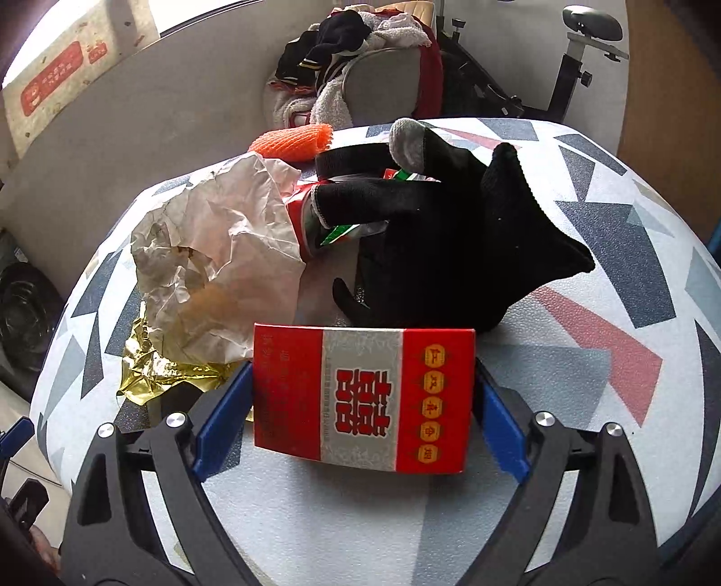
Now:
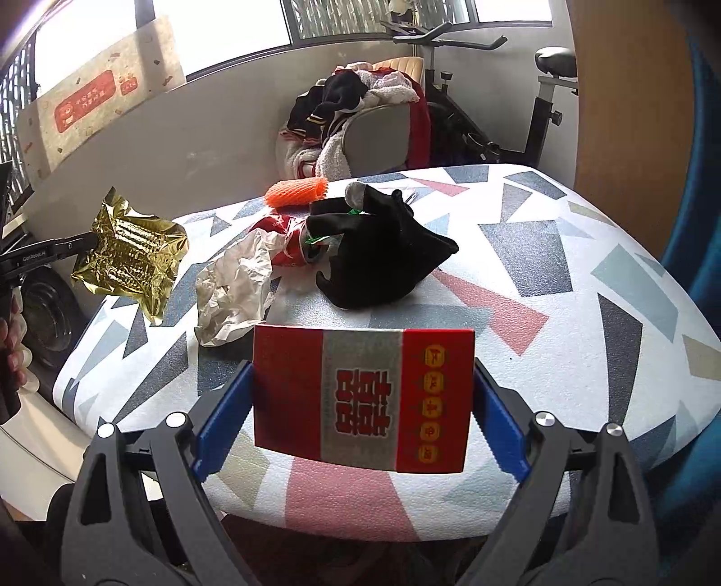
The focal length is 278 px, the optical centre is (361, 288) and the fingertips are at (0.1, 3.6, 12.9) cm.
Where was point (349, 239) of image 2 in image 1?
[398, 232]
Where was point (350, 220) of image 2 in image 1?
[402, 194]
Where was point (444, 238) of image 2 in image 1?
[574, 241]
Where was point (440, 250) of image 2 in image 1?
[569, 263]
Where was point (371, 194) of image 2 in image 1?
[436, 144]
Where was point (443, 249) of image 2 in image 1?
[573, 262]
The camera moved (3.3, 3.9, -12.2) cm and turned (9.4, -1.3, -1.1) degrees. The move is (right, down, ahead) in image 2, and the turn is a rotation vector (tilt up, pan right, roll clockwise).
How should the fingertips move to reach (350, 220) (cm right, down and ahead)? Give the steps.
In image 1: (402, 194)
Lens distortion: small
With the camera's turn undone = (402, 194) rotated by (-9.4, 1.3, 1.1) degrees = (408, 243)
Disparity in x = 408 − 350 = 58 px
Pixels from centre = 408 − 361 = 47 px
Depth = (focal length × move right − pixels from centre × move ahead) ÷ disparity = (278 × 3.3 − 47 × (-12.2)) ÷ 58 = (917.4 − (-573.4)) ÷ 58 = 1490.8 ÷ 58 = 25.7 cm
Right of the camera = (x − centre x) × depth ÷ focal length = (350 − 361) × 25.7 ÷ 278 = -1.0 cm
Down from the camera = (y − centre y) × depth ÷ focal length = (220 − 288) × 25.7 ÷ 278 = -6.3 cm
From the fingertips = (right, down, depth) − fingertips = (-1.0, -6.3, 25.7) − (0.1, 3.6, 12.9) = (-1.1, -9.9, 12.8) cm
Between the fingers? no
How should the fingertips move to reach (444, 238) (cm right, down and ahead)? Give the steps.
In image 1: (574, 241)
Lens distortion: too large to triangulate
Depth ≈ 21.8 cm
Right of the camera ≈ 6.8 cm
Down from the camera ≈ -4.1 cm
From the fingertips = (right, down, depth) − fingertips = (6.8, -4.1, 21.8) − (0.1, 3.6, 12.9) = (6.7, -7.7, 8.9) cm
Between the fingers? no
